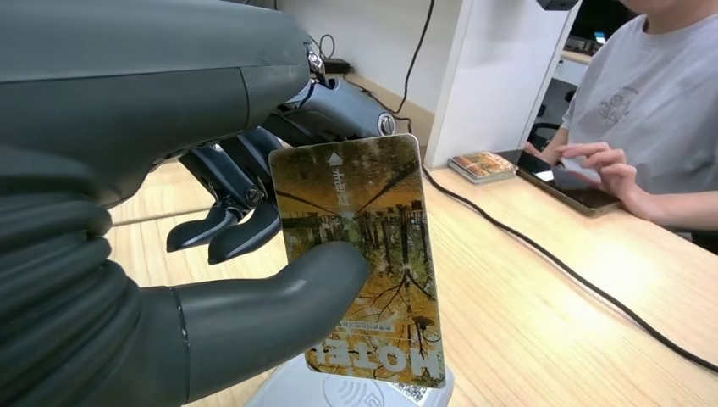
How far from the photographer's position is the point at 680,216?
0.493 meters

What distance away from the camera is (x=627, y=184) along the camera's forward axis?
1.617 feet
